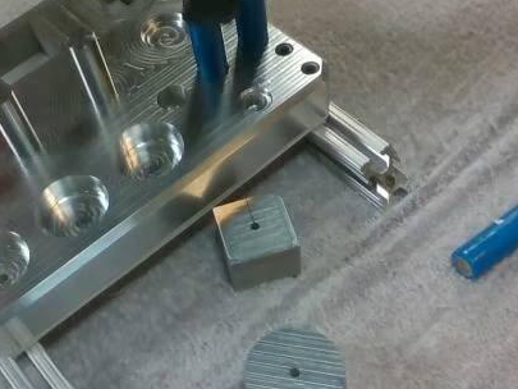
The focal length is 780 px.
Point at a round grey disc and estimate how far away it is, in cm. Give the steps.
Position in the image: (294, 381)
Edges: (243, 383), (345, 383)
Size in the image = 345 - 243 = 102 px
Actual size ~ 4.9 cm
Depth = focal length * actual size / size in the image = 780 * 4.9 / 102 = 37.5 cm
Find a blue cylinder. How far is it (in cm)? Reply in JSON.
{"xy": [210, 59], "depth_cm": 43.8}
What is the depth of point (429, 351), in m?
0.40
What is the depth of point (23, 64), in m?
0.52
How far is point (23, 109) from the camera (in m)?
0.46
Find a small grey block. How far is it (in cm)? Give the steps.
Position in the image: (256, 242)
Edges: (247, 199), (268, 281)
Size in the image = sqrt((268 - 247)**2 + (281 - 199)**2) = 85 px
Actual size ~ 4.8 cm
Depth = focal length * actual size / size in the image = 780 * 4.8 / 85 = 44.0 cm
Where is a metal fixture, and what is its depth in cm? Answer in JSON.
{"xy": [35, 103], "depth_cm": 46.5}
